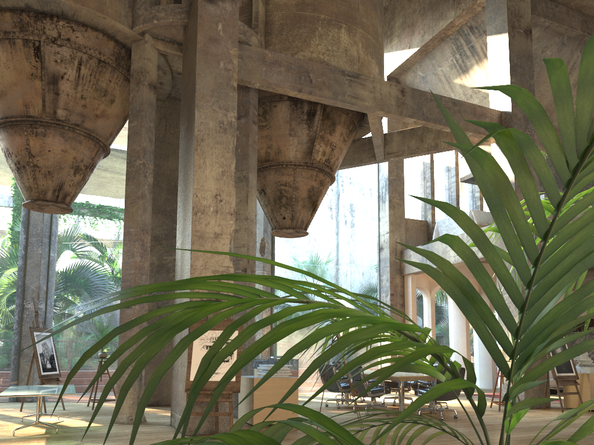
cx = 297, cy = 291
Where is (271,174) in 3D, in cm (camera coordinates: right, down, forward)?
(-52, -239, 1044)

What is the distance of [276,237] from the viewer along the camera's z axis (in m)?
55.1

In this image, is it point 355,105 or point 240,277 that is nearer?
point 240,277

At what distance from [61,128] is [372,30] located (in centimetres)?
627

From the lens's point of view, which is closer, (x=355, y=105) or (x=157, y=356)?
(x=355, y=105)

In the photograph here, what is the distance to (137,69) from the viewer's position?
8.57 meters

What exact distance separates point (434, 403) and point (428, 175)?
8460 mm

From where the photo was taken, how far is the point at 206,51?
7468mm

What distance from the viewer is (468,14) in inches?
492

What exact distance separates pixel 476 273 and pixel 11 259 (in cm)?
4211

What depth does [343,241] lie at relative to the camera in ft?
189

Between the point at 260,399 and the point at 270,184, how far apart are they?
479 centimetres

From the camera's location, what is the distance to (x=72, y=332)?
38.2 metres

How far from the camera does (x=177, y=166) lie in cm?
1072

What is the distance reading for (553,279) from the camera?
0.51 metres

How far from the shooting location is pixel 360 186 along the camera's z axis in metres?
57.6

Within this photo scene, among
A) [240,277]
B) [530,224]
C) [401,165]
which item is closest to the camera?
[240,277]

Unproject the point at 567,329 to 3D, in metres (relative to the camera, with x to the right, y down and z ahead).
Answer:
(0.28, 0.04, 0.54)

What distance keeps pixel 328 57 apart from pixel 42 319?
26.7ft

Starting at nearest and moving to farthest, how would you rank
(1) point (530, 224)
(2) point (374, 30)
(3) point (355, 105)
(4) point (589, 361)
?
(1) point (530, 224), (3) point (355, 105), (2) point (374, 30), (4) point (589, 361)

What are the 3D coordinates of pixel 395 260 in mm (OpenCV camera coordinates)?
(2849, -897, 14771)

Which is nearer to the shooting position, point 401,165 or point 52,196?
point 52,196

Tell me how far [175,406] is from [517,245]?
7483 mm
